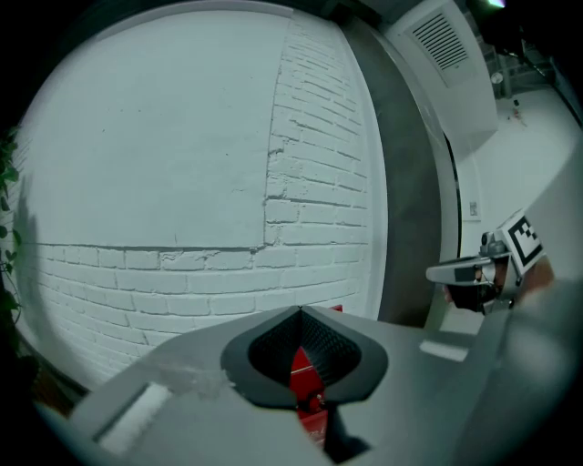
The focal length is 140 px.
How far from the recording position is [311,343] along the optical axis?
0.086 metres

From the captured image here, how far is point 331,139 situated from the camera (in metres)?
0.408

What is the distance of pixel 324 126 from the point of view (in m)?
0.399

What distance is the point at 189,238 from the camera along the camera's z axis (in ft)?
0.924

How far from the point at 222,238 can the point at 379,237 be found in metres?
0.519

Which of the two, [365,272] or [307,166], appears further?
[365,272]

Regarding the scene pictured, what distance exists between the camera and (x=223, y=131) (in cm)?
29.2

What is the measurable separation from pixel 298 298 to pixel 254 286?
0.450ft

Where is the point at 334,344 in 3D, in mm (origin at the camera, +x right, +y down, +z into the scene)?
(24, 64, 65)

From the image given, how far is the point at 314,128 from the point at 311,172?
0.166 meters

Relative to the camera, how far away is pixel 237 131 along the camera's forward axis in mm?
305

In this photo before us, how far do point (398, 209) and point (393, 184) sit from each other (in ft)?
0.326

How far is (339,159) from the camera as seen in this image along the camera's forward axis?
16.56 inches

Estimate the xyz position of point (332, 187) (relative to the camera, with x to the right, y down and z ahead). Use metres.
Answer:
(0.124, -0.149, 0.414)

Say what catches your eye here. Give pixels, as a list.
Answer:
- red box (306,375)

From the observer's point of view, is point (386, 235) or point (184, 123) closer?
point (184, 123)

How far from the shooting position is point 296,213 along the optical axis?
37.6cm
